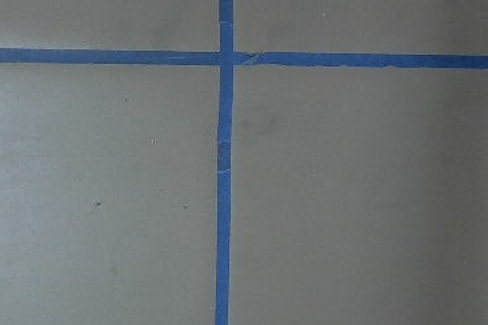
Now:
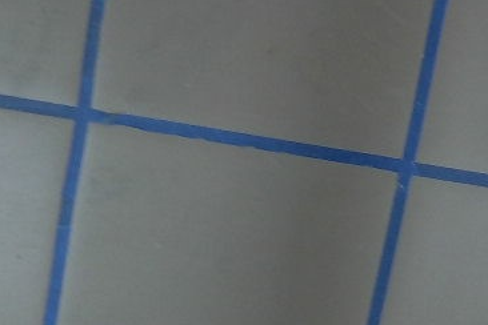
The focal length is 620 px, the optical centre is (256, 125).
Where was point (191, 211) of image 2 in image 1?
[341, 137]
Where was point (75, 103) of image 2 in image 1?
[217, 48]
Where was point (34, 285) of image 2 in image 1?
[201, 232]
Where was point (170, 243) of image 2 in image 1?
[325, 171]
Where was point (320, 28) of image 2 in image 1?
out of view
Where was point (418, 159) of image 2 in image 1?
out of view
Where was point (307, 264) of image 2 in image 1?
[457, 171]
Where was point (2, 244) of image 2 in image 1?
[165, 197]
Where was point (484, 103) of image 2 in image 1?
out of view
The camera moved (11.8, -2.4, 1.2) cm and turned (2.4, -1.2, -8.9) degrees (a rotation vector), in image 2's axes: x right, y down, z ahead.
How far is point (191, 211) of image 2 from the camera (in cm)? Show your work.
In image 1: (341, 137)
Lens distortion: small
Without the rotation = (341, 137) rotated by (-2.4, 1.2, 8.9) degrees = (349, 177)
Shift in x = 349 − 191 = 158 px
Pixels from centre = 349 − 256 = 93 px
Depth = (focal length × move right − pixels from centre × move ahead) / shift = (620 × 11.8 − 93 × 1.2) / 158 = (7316 − 111.6) / 158 = 7204.4 / 158 = 45.6 cm
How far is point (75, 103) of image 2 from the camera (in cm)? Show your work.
In image 1: (217, 48)
Lens distortion: small
Without the rotation = (217, 48) rotated by (-2.4, 1.2, 8.9) degrees = (240, 70)
Shift in x = 240 − 75 = 165 px
Pixels from centre = 240 − 256 = -16 px
Depth = (focal length × move right − pixels from centre × move ahead) / shift = (620 × 11.8 − (-16) × 1.2) / 165 = (7316 − (-19.2)) / 165 = 7335.2 / 165 = 44.5 cm
